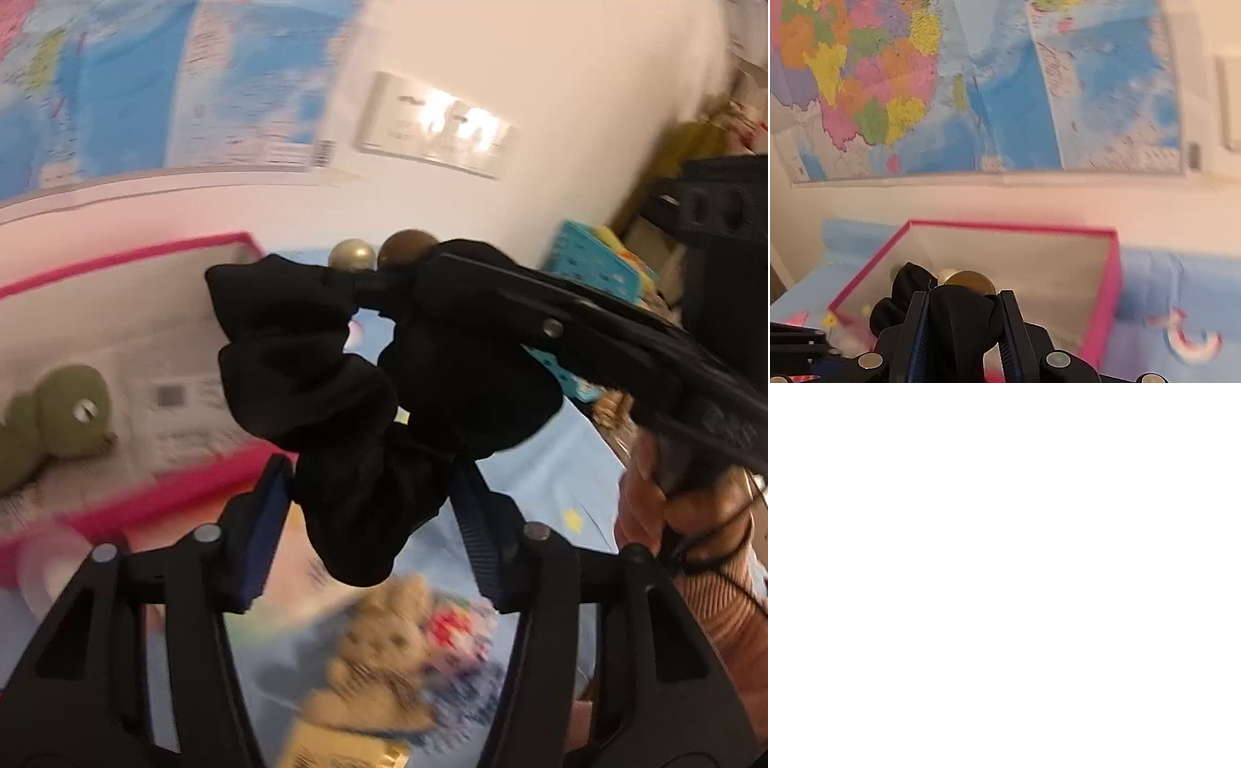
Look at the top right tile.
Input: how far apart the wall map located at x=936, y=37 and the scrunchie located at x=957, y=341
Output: 33.9 cm
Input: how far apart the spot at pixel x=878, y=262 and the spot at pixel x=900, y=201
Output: 16.1 cm
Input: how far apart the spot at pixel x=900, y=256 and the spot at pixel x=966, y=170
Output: 15.0 cm
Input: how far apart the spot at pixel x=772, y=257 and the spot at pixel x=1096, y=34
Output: 166.0 cm
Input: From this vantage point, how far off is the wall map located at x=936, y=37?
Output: 33.7 cm
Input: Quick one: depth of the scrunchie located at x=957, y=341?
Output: 10.3 cm
